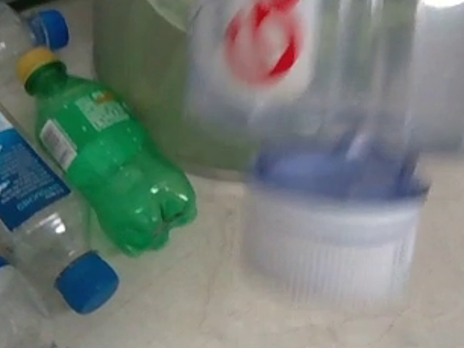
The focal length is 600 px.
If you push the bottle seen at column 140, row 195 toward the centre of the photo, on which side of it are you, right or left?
Left.
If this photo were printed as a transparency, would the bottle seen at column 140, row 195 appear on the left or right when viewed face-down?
Right.
